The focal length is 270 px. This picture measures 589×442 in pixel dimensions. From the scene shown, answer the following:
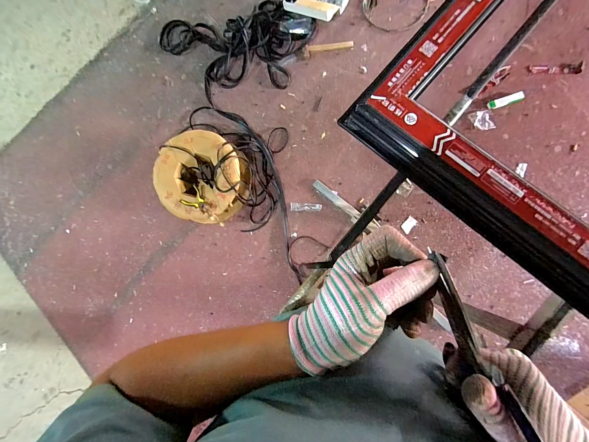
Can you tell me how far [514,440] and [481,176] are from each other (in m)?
0.404

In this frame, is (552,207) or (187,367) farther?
(552,207)

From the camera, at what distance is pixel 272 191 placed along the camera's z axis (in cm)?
153.0

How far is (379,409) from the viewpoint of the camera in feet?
0.717

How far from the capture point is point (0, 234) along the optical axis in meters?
1.754

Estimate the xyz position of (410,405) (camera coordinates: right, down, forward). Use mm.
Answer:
(98, 156, 227)

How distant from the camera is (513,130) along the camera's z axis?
1459mm

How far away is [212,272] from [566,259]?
143.1cm

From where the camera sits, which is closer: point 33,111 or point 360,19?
point 360,19

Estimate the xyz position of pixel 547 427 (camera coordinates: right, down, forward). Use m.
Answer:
(0.189, 0.155, 0.202)

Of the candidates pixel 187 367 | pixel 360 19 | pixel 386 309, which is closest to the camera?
pixel 386 309

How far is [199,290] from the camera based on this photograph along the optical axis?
1508mm

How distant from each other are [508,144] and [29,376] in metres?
3.186

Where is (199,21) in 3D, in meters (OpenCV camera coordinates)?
(-0.606, -1.269, 1.714)

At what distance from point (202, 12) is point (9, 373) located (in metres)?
2.585

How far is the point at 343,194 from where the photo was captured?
1.506 meters

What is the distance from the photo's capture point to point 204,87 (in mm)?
1677

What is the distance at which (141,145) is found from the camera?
1.682 m

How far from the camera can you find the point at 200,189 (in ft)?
4.695

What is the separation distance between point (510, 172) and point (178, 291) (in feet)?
5.160

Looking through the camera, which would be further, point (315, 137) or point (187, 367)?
point (315, 137)

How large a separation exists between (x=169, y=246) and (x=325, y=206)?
0.942m

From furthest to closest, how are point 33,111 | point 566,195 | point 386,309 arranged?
point 33,111 > point 566,195 > point 386,309
